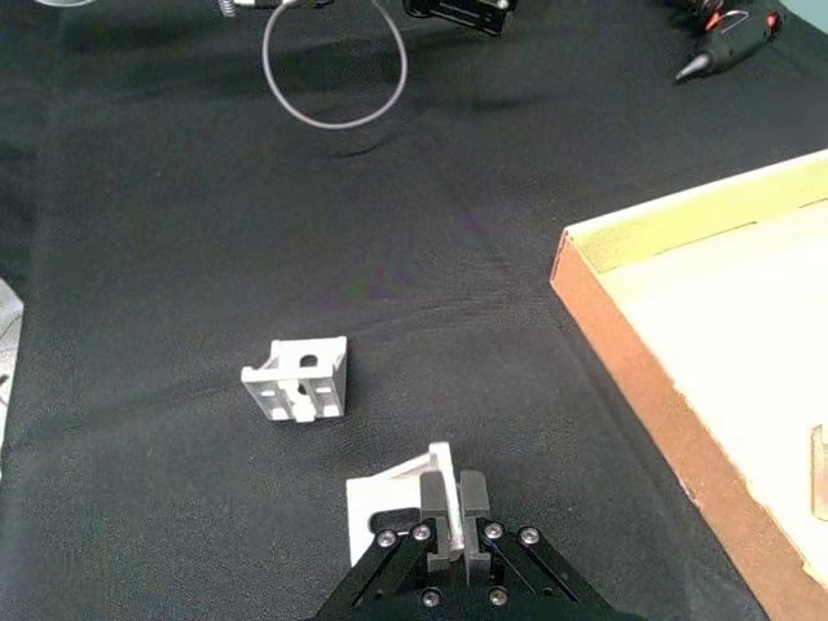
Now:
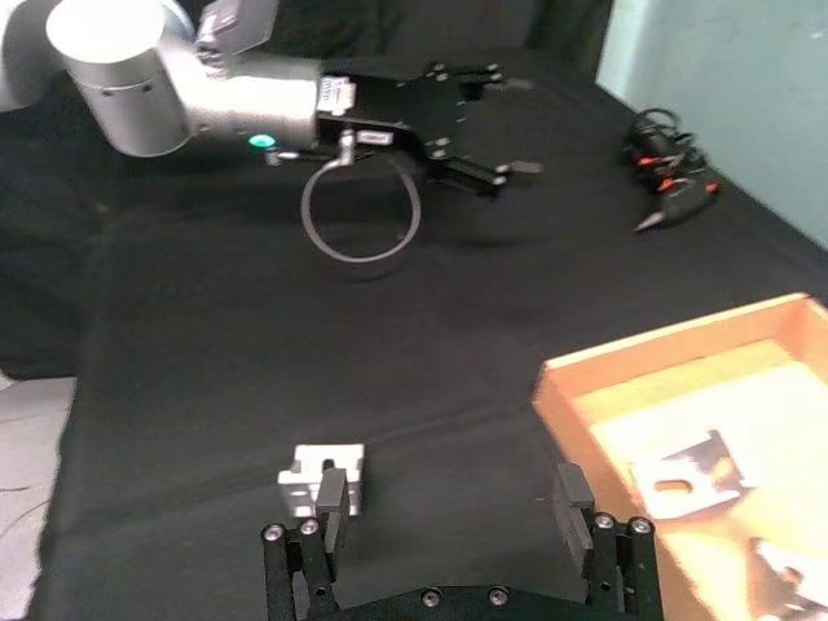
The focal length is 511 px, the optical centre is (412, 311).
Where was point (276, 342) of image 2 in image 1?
[247, 228]
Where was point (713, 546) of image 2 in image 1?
[766, 437]
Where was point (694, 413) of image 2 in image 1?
[744, 286]
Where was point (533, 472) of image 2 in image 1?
[550, 361]
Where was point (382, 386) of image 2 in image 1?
[371, 271]
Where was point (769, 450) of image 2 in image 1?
out of view
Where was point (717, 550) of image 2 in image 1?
[770, 441]
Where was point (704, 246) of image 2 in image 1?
[760, 94]
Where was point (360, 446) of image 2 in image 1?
[344, 340]
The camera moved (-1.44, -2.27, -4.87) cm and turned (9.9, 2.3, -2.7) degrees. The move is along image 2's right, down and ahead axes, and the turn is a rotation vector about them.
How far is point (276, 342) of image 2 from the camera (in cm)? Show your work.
Match in image 1: (247, 228)
Lens distortion: small
With the camera's turn undone = (247, 228) rotated by (-9.9, -2.3, 2.7) degrees = (229, 308)
Parallax in x = 229 - 276 = -47 px
Pixels from centre = 229 - 412 = -183 px
Depth = (focal length * move right - pixels from centre * move ahead) / parallax = (511 * (-1.44) - (-183) * (-4.87)) / (-47) = (-735.84 - 891.21) / (-47) = -1627.05 / (-47) = 34.6 cm
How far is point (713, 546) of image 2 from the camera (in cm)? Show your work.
Match in image 1: (766, 437)
Lens distortion: small
With the camera's turn undone = (766, 437) rotated by (-9.9, -2.3, 2.7) degrees = (749, 548)
Parallax in x = 749 - 713 = 36 px
Pixels from centre = 749 - 412 = 337 px
Depth = (focal length * move right - pixels from centre * move ahead) / parallax = (511 * (-1.44) - 337 * (-4.87)) / 36 = (-735.84 - (-1641.19)) / 36 = 905.35 / 36 = 25.1 cm
